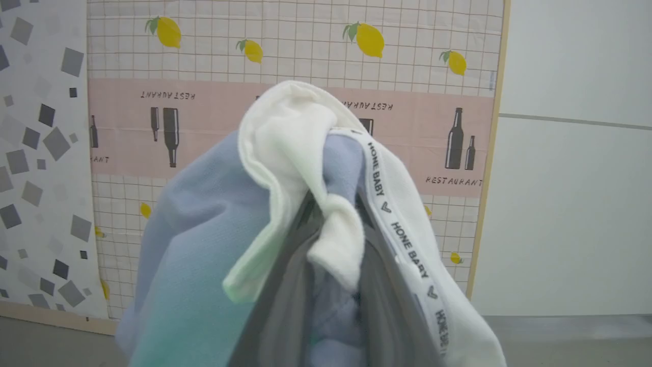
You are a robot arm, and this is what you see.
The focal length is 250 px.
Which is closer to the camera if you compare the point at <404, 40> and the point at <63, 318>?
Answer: the point at <404, 40>
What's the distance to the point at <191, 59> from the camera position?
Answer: 73.6 cm
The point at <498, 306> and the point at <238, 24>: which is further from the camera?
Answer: the point at <498, 306>
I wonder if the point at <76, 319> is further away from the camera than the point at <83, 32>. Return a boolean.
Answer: true
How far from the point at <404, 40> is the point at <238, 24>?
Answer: 48.7 cm
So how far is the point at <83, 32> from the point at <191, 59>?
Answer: 35.0 cm
